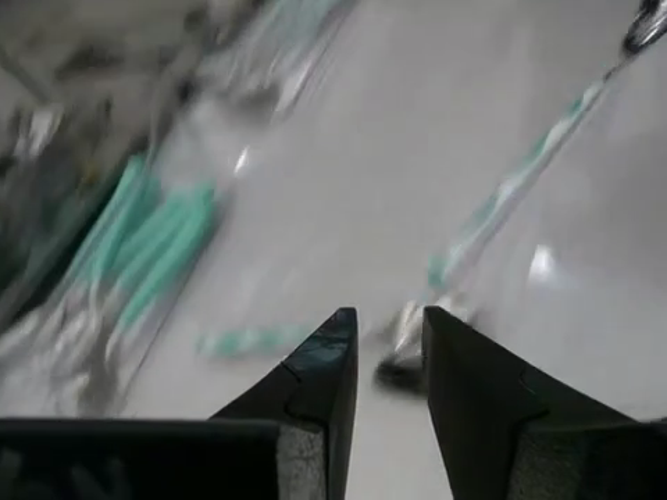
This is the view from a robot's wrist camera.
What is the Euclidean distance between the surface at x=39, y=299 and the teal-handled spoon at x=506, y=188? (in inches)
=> 15.4
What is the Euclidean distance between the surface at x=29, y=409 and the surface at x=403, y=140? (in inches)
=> 13.0
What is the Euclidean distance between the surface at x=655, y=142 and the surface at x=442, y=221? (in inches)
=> 5.0
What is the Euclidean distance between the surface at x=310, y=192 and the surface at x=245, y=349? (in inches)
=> 5.1
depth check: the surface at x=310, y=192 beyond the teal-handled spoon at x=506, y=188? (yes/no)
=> Yes
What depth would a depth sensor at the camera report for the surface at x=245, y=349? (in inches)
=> 11.4
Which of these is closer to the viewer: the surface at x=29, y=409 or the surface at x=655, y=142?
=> surface at x=655, y=142
